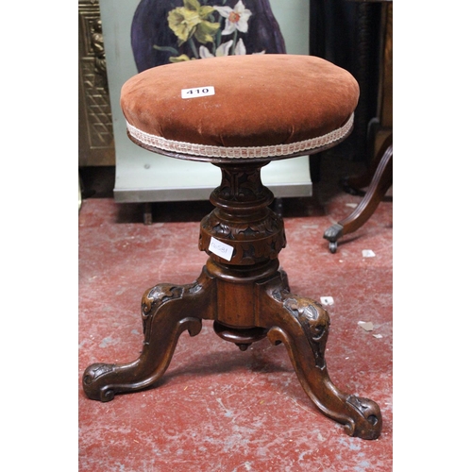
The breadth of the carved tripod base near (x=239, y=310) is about 0.40m.
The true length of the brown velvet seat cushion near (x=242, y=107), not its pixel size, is 0.33m.
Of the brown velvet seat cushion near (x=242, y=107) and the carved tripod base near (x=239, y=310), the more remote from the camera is the carved tripod base.
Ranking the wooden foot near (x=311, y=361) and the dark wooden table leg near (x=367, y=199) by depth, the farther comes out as the dark wooden table leg.
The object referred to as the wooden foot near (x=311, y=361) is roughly 0.28m long.
